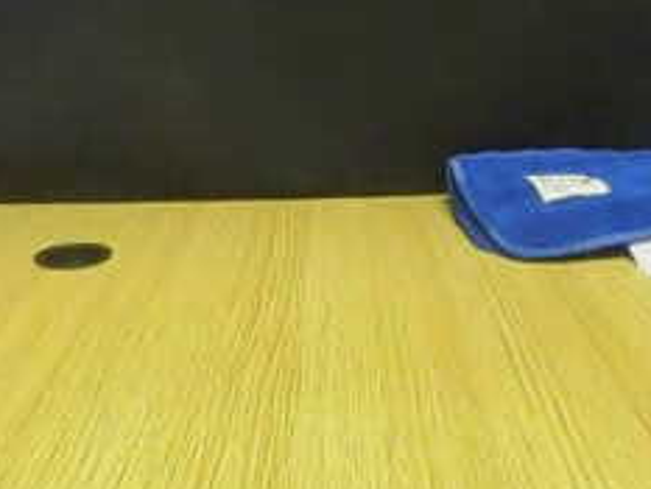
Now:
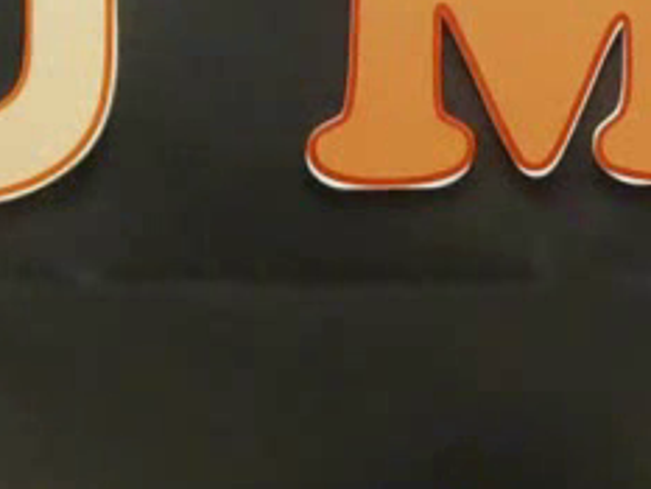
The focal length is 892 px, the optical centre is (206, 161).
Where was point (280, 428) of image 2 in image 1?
out of view
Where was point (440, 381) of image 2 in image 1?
out of view
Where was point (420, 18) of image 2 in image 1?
out of view
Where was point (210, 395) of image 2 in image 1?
out of view
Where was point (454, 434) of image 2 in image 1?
out of view
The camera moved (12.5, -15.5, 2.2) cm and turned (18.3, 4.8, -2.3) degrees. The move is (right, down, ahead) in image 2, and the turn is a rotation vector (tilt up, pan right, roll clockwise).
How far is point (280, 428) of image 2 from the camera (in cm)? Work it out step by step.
Same point in image 1: out of view, so can't triangulate
Estimated depth ≈ 63.6 cm
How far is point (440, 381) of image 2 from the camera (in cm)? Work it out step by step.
Same point in image 1: out of view, so can't triangulate
Estimated depth ≈ 61.3 cm
